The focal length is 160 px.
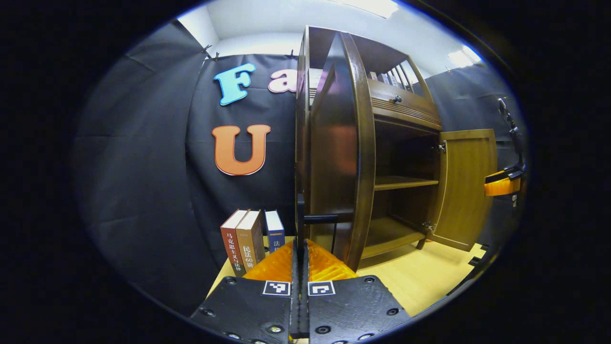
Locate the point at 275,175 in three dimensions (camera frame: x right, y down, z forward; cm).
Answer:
(-13.8, 1.0, 75.1)

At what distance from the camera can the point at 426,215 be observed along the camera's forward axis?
465 millimetres

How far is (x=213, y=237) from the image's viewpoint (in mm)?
693

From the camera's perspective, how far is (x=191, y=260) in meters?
0.49

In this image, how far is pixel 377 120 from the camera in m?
0.36

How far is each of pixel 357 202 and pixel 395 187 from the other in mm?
319

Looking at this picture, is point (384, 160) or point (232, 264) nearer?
point (232, 264)

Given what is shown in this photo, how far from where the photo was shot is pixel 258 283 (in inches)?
2.43

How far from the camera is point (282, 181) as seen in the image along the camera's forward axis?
2.490 feet

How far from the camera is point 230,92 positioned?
2.219ft

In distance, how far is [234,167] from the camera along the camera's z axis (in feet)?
2.32

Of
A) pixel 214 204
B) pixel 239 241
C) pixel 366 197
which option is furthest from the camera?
pixel 214 204

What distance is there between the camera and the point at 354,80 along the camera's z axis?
12.2 cm

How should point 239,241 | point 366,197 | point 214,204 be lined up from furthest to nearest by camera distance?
point 214,204 → point 239,241 → point 366,197

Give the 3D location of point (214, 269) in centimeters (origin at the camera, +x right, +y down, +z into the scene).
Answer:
(-52.7, 64.2, 62.2)

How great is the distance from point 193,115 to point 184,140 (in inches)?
6.79

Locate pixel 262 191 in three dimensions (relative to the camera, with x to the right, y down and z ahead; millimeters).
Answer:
(-202, 102, 744)

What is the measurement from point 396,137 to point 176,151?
39.73 inches

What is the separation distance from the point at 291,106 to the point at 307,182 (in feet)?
1.95

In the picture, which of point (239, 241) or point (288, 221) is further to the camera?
point (288, 221)

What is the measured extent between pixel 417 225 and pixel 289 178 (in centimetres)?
68.1

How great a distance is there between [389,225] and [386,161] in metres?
0.38

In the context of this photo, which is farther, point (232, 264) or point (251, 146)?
point (251, 146)
